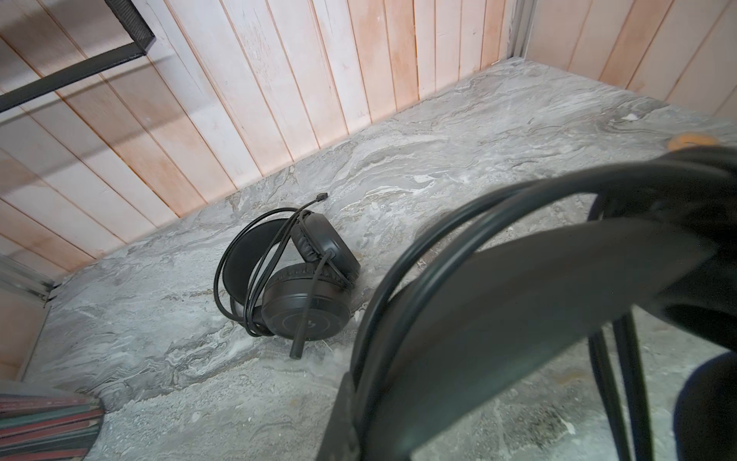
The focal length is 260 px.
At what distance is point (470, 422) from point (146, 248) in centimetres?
60.9

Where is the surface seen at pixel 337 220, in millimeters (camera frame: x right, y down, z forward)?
(-40, -27, 440)

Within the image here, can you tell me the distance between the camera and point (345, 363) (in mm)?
301

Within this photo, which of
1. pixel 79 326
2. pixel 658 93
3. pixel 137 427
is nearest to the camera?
pixel 137 427

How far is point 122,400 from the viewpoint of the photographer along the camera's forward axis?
1.100 feet

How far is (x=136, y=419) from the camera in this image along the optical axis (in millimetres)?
317

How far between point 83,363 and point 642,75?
1.07 m

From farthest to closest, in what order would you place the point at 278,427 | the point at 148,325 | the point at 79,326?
the point at 79,326 → the point at 148,325 → the point at 278,427

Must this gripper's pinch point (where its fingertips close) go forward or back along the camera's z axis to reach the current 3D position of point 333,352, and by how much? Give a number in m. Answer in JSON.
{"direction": "forward", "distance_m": 0.218}

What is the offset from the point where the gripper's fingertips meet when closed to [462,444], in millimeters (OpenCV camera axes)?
(95, 128, 144)

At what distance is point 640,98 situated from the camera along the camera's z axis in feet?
1.50

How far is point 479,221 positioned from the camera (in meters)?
0.06

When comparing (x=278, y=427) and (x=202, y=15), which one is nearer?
(x=278, y=427)

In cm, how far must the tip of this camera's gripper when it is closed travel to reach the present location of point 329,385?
22.7

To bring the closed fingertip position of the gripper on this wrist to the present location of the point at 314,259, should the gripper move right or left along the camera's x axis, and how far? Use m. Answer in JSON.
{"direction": "left", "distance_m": 0.051}

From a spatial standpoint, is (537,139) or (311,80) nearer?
(537,139)

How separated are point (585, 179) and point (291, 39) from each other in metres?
0.56

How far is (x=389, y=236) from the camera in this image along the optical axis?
396 millimetres

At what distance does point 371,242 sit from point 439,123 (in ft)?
1.01

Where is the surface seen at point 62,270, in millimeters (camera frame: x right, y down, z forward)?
(-624, 63, 539)

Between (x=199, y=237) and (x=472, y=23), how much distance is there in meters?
0.74

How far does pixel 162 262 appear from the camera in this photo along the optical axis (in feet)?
1.56

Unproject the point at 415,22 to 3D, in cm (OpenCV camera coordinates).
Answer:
(11.7, -42.8, 54.9)

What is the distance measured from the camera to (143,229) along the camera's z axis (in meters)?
0.56

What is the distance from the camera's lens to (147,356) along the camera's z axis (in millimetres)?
366

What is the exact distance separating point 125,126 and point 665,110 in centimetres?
91.6

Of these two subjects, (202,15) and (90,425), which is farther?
(202,15)
